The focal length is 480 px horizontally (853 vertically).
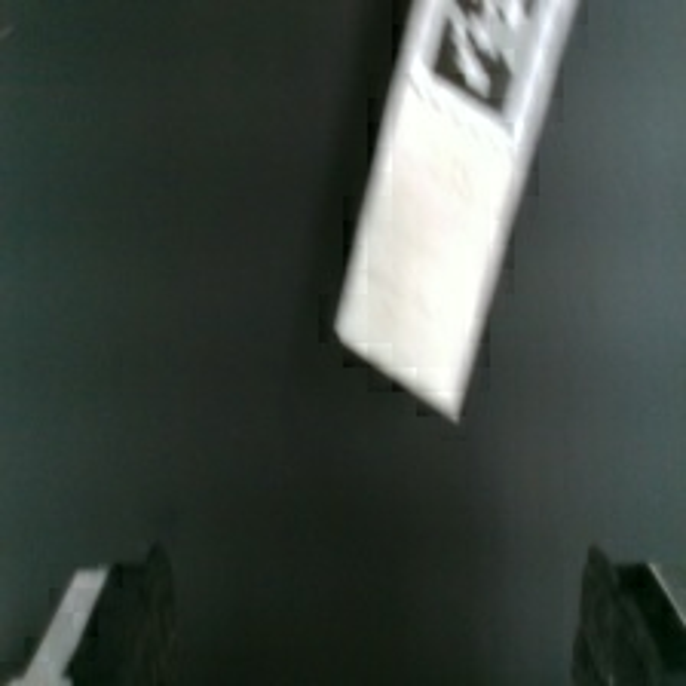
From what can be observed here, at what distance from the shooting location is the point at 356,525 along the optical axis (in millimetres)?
149

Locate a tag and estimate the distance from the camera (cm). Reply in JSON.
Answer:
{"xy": [497, 44], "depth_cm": 11.0}

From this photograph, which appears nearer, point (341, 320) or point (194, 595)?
point (341, 320)

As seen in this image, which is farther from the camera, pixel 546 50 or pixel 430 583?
pixel 430 583

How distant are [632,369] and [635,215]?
0.081ft

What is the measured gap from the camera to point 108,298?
0.149 meters

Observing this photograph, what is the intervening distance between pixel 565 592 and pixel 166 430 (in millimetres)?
125

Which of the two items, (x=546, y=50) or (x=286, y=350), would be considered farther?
(x=286, y=350)

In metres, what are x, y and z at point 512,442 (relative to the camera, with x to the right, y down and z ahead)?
(0.049, 0.018, 0.145)

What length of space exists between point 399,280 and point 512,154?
0.099 feet

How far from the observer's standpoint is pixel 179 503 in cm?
15.2

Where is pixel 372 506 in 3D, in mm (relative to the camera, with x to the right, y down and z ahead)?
(7, 29, 148)

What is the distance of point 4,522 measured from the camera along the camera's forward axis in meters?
0.155

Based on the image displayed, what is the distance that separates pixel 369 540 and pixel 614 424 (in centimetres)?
7.5

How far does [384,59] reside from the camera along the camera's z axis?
5.50 inches

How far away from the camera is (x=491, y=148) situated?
0.365 feet

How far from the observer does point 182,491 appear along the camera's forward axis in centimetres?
15.1

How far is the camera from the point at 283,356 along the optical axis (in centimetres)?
14.7
